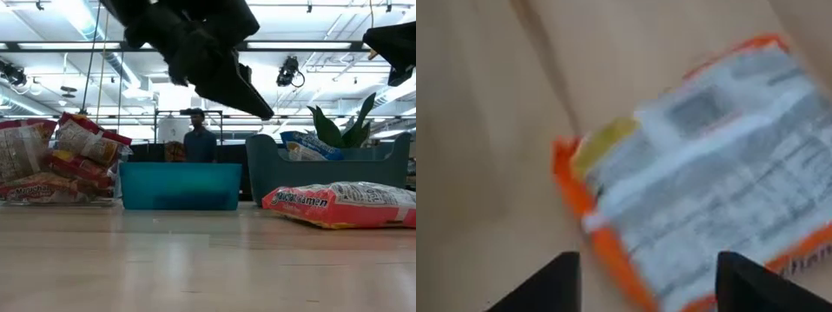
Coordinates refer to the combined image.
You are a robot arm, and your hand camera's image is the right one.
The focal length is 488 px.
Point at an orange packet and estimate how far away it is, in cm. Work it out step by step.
Pixel: (745, 176)
Edges: (676, 88), (797, 269)
Apparent size = √((797 - 676)² + (269 - 88)²) = 218 px
Physical size ≈ 9.7 cm
Depth = focal length · physical size / apparent size = 488 · 9.7 / 218 = 21.7 cm
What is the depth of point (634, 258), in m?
0.200
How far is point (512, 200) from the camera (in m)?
0.258
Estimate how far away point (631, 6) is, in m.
0.304
